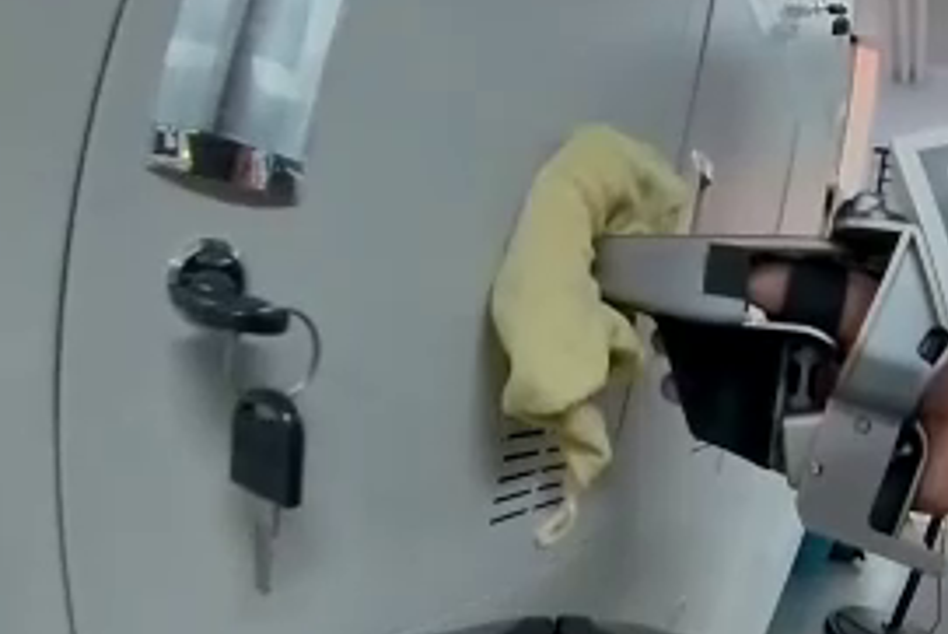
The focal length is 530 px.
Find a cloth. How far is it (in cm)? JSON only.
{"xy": [568, 313], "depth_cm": 18.8}
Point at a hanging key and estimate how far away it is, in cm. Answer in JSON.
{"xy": [260, 453], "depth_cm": 11.2}
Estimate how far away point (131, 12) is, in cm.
8.7
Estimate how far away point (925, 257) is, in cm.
14.2
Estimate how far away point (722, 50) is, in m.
0.333
